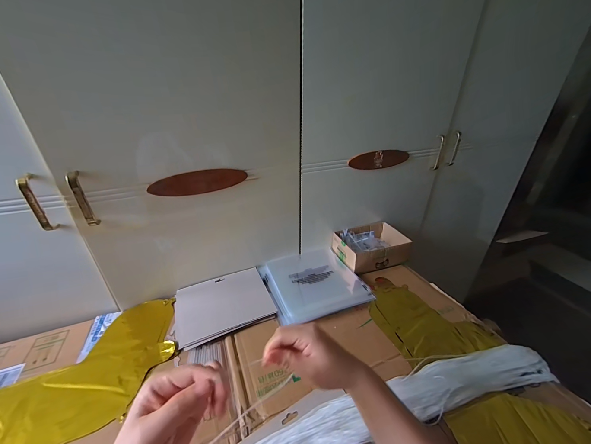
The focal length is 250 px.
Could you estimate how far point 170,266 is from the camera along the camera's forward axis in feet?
2.078

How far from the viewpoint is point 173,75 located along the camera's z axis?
0.633m

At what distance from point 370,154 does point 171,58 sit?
1.819 ft

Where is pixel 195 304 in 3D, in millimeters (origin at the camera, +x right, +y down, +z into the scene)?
(-228, 186, 565)

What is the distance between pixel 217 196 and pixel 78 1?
1.516 feet

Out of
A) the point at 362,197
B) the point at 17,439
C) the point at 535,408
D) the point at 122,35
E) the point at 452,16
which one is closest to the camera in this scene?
the point at 17,439

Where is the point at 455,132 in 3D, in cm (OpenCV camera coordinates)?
(47.1, -26.4, 73.4)

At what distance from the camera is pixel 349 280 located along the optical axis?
2.366 ft

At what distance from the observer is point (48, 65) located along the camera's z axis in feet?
1.569

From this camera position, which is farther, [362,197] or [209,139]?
[362,197]

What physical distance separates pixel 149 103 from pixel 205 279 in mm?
466

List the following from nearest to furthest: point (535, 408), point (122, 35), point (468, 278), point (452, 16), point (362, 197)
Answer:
1. point (535, 408)
2. point (122, 35)
3. point (452, 16)
4. point (362, 197)
5. point (468, 278)

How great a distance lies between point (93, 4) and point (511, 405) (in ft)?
3.506

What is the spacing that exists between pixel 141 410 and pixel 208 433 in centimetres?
22.8

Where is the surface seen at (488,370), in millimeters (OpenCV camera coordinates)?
(334, 256, 431)

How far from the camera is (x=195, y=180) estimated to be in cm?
51.4

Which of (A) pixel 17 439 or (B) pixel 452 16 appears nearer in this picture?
(A) pixel 17 439

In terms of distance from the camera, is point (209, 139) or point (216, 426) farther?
point (209, 139)

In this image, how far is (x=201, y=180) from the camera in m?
0.519

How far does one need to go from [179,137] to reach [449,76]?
0.753m

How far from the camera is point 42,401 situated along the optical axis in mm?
406

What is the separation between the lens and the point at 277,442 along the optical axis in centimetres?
34.7

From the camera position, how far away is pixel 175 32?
60.0cm
